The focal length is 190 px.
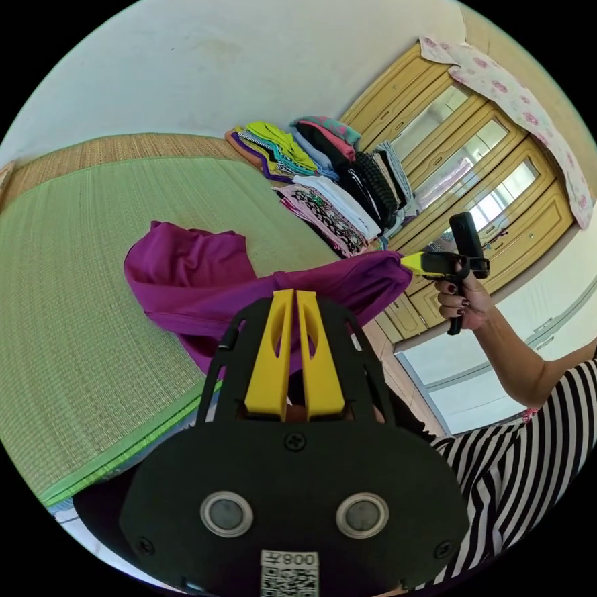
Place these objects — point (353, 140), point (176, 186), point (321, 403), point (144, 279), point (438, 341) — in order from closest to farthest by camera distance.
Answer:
point (321, 403) < point (144, 279) < point (176, 186) < point (353, 140) < point (438, 341)

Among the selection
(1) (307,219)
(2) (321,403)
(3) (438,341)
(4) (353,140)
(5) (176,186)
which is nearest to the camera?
(2) (321,403)

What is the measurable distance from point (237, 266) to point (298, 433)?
0.450m

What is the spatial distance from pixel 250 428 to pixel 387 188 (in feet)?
4.348

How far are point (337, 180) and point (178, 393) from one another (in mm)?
1436

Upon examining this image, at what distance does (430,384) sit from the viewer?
171.5cm

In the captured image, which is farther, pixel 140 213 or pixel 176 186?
pixel 176 186

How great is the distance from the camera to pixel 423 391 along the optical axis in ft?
5.868

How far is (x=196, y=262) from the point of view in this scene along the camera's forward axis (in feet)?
1.261

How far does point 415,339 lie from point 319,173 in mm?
1673

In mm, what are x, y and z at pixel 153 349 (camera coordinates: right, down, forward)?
(-248, 87, 261)

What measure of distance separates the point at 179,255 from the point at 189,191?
0.316m

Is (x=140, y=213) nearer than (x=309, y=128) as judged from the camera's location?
Yes

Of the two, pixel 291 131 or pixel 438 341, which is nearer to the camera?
pixel 291 131

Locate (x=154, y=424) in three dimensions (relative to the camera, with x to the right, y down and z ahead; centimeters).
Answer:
(-21.9, 19.1, 19.9)

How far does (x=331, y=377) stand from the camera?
0.235 ft

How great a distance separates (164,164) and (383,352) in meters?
2.109

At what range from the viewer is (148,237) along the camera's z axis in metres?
0.312

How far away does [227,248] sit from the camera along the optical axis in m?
0.448

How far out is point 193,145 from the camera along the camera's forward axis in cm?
66.1

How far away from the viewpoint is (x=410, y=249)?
140.4 cm

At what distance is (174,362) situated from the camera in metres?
0.270

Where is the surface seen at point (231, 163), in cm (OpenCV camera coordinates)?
(-32.0, -64.7, 74.3)
